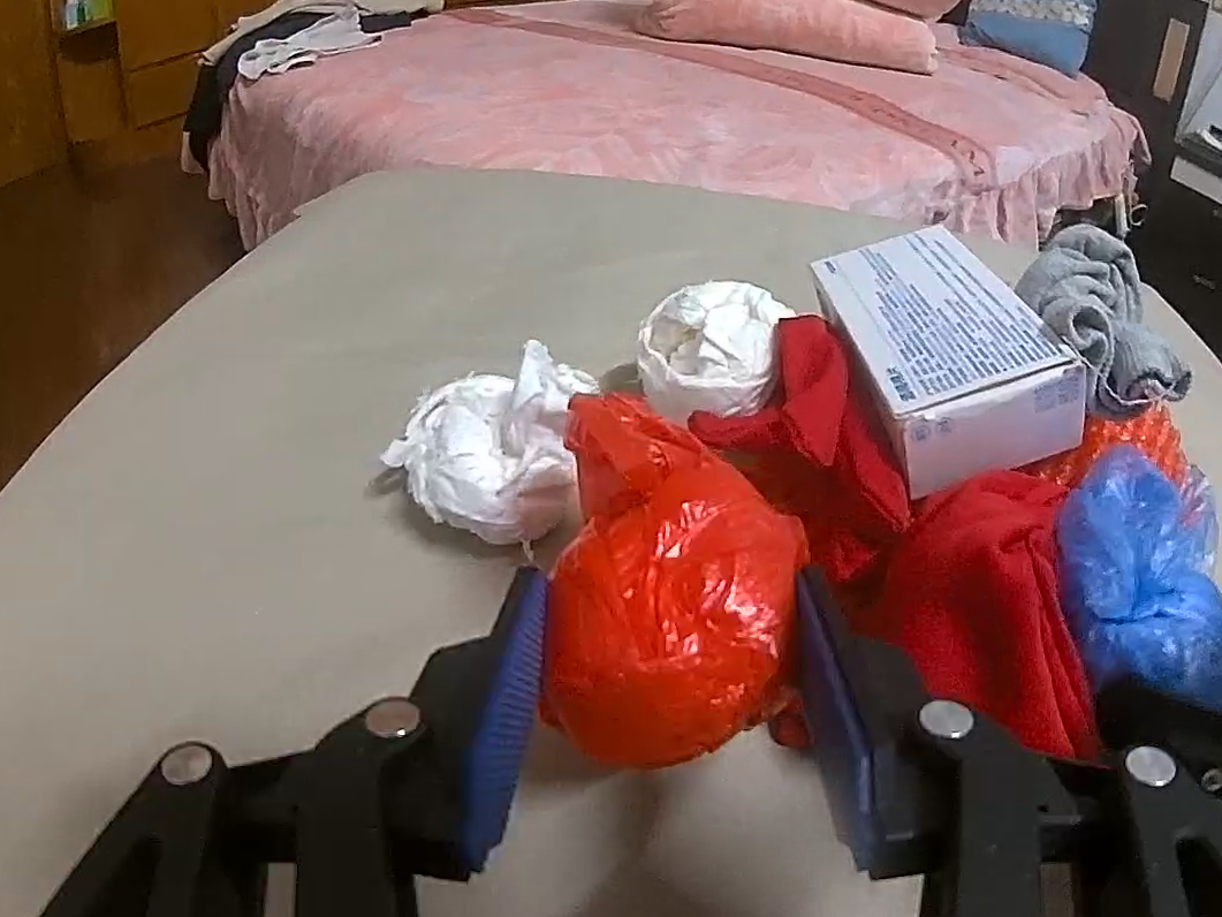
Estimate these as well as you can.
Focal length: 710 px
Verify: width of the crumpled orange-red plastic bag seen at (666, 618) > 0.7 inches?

Yep.

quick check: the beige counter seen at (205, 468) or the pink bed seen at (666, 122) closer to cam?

The beige counter.

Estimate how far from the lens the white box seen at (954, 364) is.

About 7.1 inches.

